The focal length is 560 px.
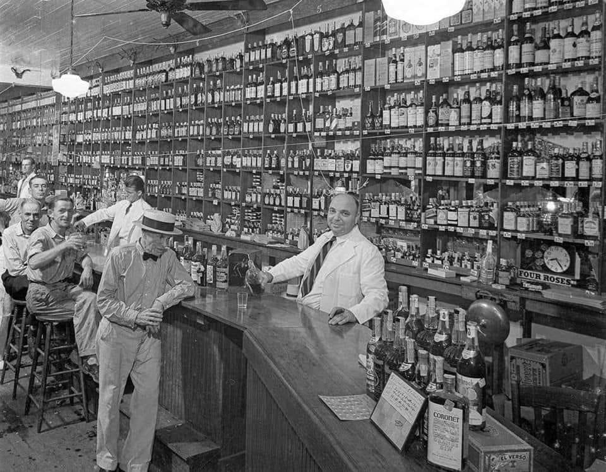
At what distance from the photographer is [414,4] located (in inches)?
92.0

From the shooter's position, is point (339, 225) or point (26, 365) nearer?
point (339, 225)

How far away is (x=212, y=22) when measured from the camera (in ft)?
25.2

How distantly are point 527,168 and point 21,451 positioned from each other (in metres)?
4.01

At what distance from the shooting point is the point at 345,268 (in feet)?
11.4

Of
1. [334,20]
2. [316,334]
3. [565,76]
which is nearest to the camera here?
[316,334]

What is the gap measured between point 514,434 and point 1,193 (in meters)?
13.0

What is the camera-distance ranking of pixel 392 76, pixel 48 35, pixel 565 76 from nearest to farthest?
pixel 565 76, pixel 392 76, pixel 48 35

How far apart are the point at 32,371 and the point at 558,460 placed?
357 cm

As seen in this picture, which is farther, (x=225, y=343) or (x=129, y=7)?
(x=129, y=7)

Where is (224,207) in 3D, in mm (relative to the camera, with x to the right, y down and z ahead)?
(-1059, -387, 7562)

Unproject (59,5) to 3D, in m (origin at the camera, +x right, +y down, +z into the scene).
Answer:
(-3.10, -2.93, 7.15)

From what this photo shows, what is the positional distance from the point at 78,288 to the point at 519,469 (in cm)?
373

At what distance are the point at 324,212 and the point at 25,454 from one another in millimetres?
3621

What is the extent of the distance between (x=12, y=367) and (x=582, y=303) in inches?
168

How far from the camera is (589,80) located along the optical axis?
13.6ft

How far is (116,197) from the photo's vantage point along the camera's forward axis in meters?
8.77

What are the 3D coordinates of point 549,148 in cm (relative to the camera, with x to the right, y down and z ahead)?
(191, -68, 434)

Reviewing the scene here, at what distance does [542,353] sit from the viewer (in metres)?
3.67

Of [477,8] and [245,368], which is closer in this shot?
[245,368]

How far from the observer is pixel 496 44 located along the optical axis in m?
4.48

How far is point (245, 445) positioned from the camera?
313 cm

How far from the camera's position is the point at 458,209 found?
4719mm
